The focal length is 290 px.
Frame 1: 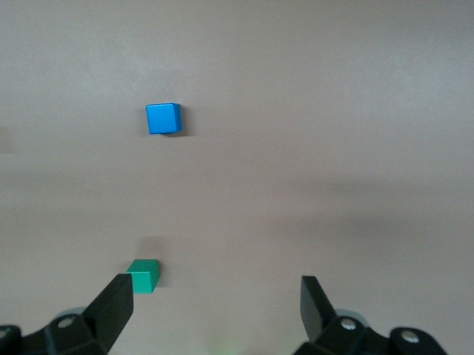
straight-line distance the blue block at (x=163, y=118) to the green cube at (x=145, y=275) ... 30.4 cm
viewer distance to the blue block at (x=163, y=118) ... 48.7 cm
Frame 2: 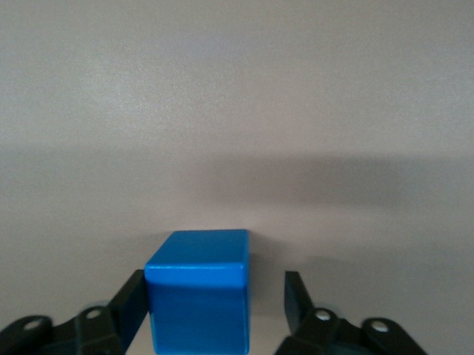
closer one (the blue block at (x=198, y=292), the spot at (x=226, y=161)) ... The blue block at (x=198, y=292)
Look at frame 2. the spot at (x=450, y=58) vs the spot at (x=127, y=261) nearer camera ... The spot at (x=450, y=58)
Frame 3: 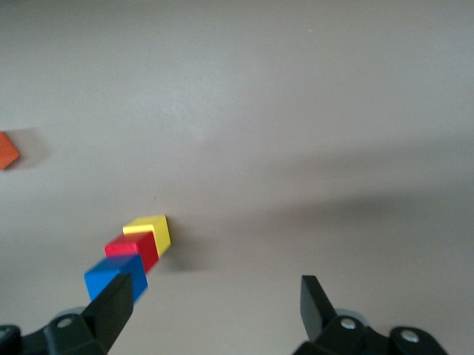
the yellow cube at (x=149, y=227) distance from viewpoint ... 41.5 cm
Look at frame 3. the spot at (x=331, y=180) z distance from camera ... 41.2 cm
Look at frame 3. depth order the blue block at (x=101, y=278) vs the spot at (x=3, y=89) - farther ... The spot at (x=3, y=89)
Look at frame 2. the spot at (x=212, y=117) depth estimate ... 16.7 cm
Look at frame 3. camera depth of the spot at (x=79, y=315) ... 11.1 cm
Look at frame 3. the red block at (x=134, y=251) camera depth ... 36.4 cm
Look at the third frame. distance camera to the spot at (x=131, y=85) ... 42.3 cm
